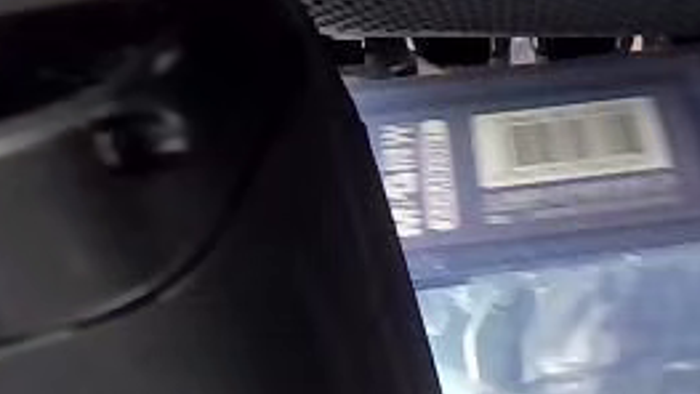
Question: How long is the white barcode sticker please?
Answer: The longest visible dimension of the white barcode sticker is 0.026 metres.

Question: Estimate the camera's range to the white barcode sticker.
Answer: The camera sees the white barcode sticker at a depth of 0.110 metres.

